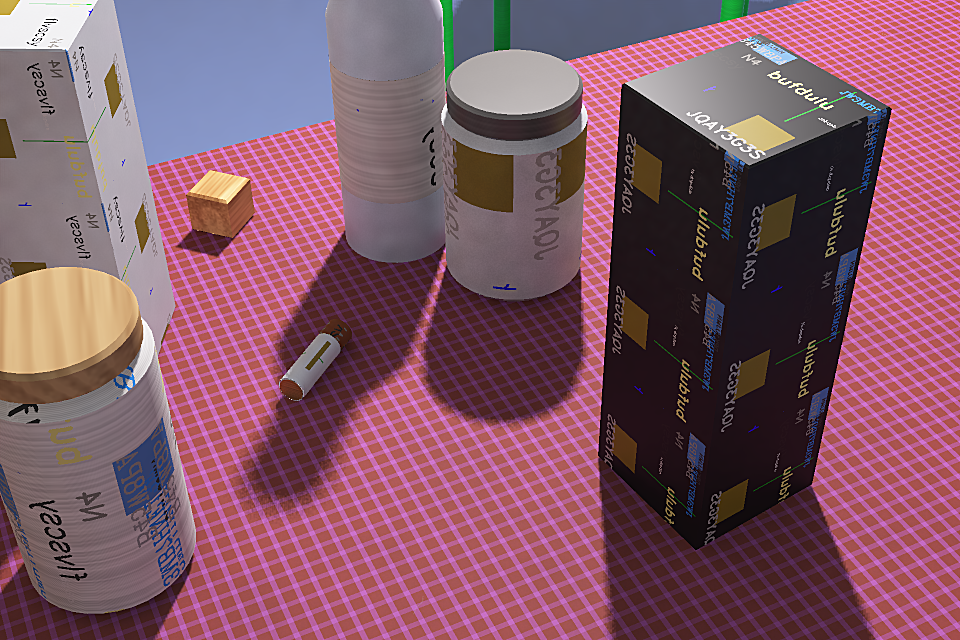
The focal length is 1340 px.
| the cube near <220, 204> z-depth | 75.2 centimeters |
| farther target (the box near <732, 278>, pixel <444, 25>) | pixel <444, 25> |
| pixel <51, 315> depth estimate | 50.1 centimeters |
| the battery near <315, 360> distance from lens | 66.5 centimeters |
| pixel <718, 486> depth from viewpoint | 56.5 centimeters |
